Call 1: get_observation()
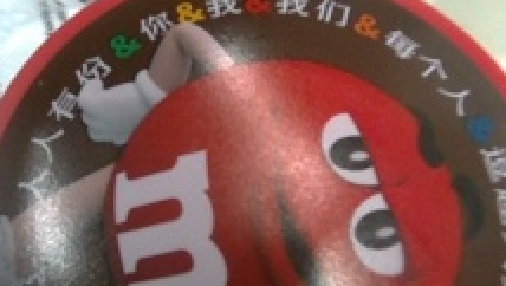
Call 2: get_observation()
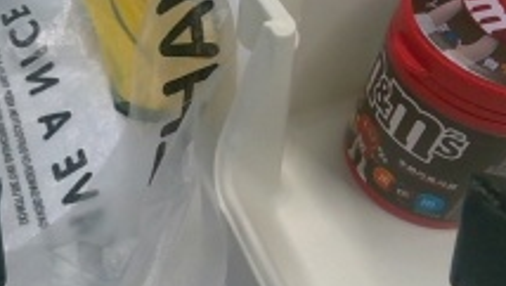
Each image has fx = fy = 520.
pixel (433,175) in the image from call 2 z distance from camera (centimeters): 17.5
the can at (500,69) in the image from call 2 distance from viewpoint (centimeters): 14.5
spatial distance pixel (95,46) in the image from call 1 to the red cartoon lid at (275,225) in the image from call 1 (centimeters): 2.6
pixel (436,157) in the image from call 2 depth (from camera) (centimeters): 16.8
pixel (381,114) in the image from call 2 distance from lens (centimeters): 17.7
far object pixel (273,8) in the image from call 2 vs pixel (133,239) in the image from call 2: pixel (133,239) in the image from call 2
